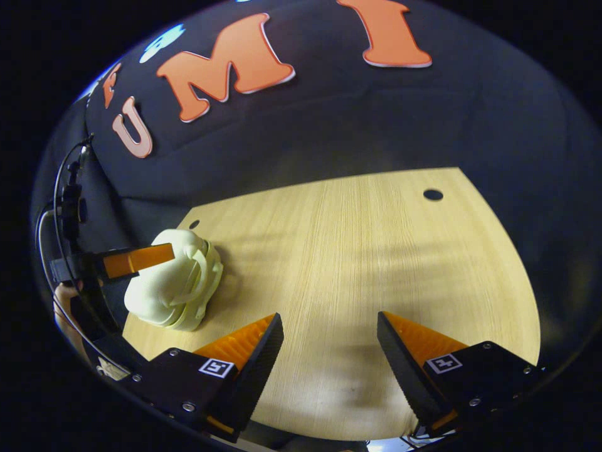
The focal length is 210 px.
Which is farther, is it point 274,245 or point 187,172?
point 187,172

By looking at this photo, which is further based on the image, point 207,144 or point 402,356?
point 207,144

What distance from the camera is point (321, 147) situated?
0.511 m

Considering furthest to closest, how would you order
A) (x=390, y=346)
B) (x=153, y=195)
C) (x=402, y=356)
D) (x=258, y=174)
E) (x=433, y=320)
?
(x=153, y=195) → (x=258, y=174) → (x=433, y=320) → (x=390, y=346) → (x=402, y=356)

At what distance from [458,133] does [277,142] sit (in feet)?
1.655

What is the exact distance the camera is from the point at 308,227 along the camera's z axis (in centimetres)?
49.8

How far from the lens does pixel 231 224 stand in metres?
0.636

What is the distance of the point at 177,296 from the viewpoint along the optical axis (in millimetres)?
313

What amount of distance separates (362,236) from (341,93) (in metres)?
0.380

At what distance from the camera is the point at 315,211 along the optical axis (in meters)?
0.535

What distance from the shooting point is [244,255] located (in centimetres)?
50.2

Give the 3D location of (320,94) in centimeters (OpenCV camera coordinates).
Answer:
(3.5, -34.8, 37.2)

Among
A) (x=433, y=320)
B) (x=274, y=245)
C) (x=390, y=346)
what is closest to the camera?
(x=390, y=346)

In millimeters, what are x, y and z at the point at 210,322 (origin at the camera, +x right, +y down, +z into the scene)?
(-214, 245, 374)

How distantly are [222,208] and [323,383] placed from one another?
71.2 centimetres

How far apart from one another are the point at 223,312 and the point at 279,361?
0.185 meters

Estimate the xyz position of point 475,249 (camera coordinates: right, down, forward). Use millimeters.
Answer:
(340, 50, 280)

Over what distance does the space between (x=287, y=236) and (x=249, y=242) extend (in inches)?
4.56

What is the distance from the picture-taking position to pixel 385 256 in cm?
35.9

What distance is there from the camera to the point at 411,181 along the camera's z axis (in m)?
0.495

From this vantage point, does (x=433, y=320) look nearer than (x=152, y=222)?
Yes

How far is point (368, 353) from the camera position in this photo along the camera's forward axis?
23.5 cm

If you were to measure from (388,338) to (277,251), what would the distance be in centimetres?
38.6
